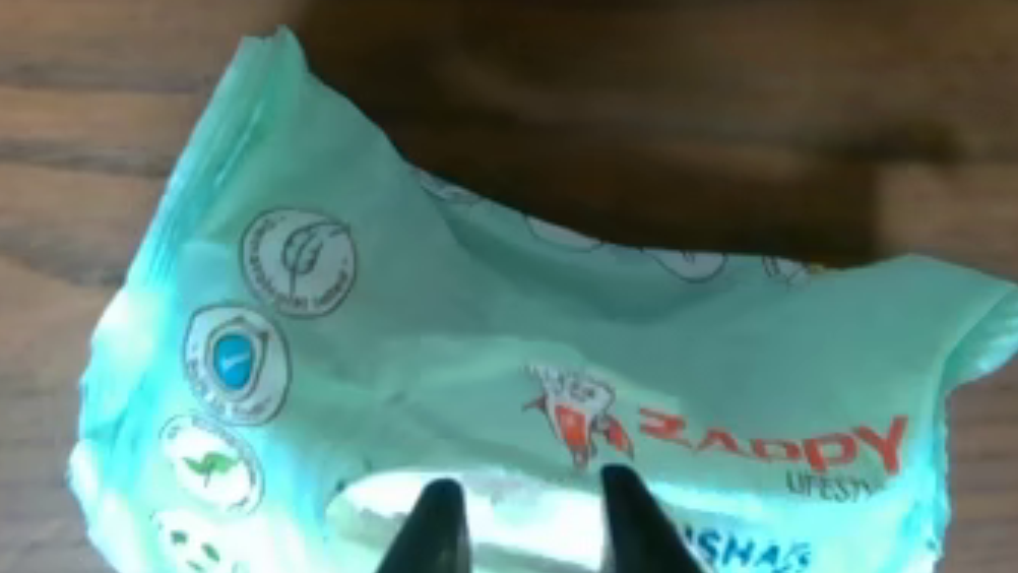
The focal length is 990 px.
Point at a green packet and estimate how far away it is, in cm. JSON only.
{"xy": [373, 339], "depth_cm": 11.5}
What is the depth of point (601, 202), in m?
0.15
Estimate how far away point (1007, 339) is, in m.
0.12
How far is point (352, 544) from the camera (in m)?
0.11
